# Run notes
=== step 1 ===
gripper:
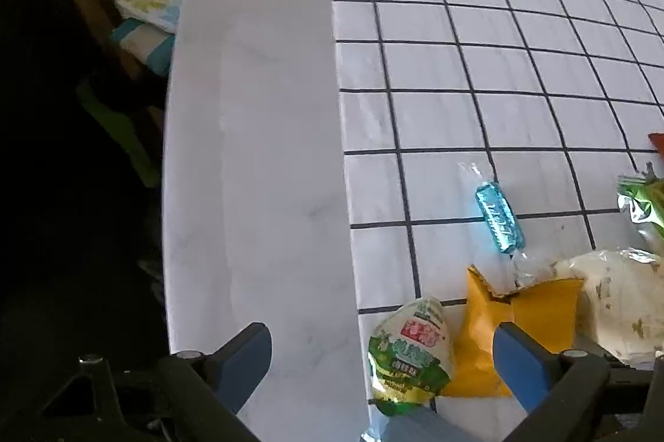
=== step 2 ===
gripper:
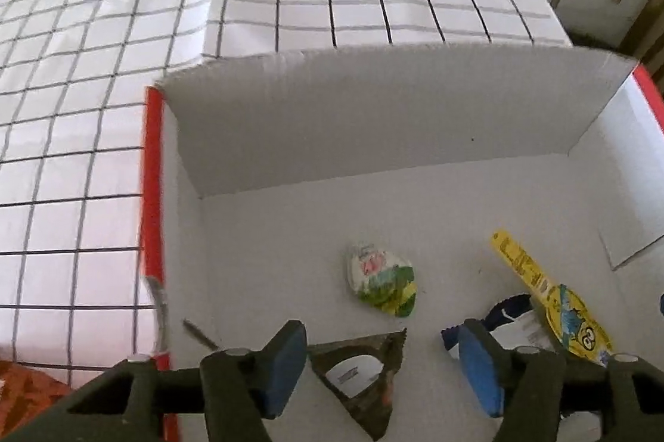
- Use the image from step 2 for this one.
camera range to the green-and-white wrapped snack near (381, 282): 0.245 m
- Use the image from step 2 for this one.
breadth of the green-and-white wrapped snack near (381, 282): 0.042 m
